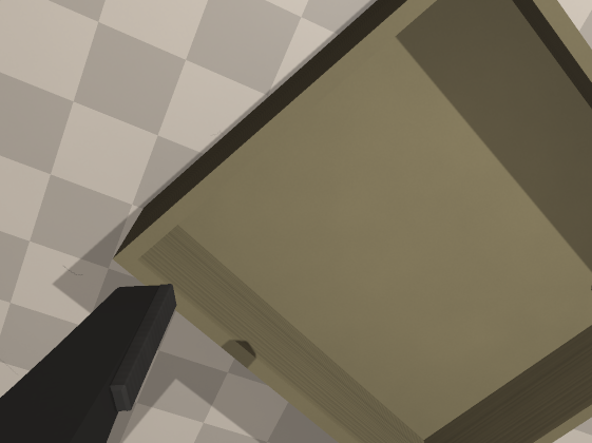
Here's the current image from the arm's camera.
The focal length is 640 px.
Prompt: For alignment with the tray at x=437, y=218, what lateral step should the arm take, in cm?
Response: Right: 2.4 cm.

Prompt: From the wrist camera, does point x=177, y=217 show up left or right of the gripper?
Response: Left.

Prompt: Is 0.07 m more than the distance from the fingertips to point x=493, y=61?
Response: No.

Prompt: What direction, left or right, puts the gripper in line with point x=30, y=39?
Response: Left.

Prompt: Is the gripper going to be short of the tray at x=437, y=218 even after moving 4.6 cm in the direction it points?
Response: Yes.

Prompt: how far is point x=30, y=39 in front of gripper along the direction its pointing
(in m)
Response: 0.114 m.

